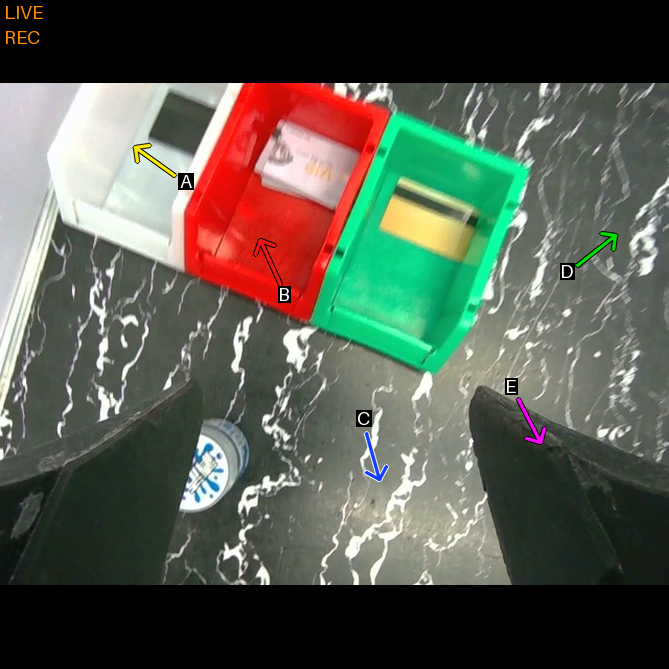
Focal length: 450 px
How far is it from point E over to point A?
Close to 46.9 cm.
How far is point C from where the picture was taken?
I'd say 41.8 cm.
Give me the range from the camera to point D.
Looks like 43.3 cm.
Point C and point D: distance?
roughly 32.7 cm
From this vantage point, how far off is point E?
It's roughly 9.6 cm from the lens.
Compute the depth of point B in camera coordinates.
Point B sits about 43.2 cm away.
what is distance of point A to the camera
Depth: 44.3 cm.
